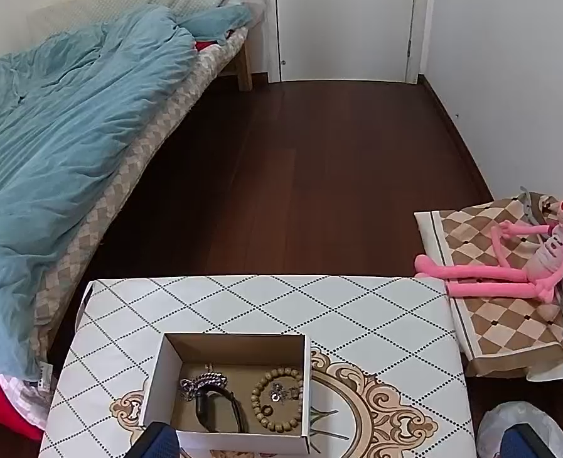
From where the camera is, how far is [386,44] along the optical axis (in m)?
2.19

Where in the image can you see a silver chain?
(198, 381)

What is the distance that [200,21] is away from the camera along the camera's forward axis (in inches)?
67.00

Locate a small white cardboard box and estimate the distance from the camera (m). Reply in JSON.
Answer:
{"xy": [157, 376], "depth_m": 0.411}

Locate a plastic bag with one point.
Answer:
(523, 414)

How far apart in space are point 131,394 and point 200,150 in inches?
59.60

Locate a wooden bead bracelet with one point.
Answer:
[277, 393]

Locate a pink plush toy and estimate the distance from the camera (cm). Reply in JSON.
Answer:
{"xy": [555, 252], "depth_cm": 70.3}

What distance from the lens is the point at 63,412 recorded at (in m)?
0.45

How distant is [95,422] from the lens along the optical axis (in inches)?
17.11

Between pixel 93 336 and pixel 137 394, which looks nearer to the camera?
pixel 137 394

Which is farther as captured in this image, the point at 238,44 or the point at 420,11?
the point at 420,11

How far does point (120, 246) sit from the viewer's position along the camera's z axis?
1.39 metres

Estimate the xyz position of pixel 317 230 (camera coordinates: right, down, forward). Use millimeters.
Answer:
(123, 4, 1338)

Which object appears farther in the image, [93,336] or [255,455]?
[93,336]

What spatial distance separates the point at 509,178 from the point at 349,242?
59.5 centimetres

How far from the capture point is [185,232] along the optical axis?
1.40 metres

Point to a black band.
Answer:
(219, 412)

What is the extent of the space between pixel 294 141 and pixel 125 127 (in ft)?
3.34

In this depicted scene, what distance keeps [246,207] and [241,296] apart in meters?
0.92

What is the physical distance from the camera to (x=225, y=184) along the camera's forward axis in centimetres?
159.4

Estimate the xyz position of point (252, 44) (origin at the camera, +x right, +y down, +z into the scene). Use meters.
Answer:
(-0.216, -1.183, 2.268)

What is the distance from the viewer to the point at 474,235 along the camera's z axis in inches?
35.78
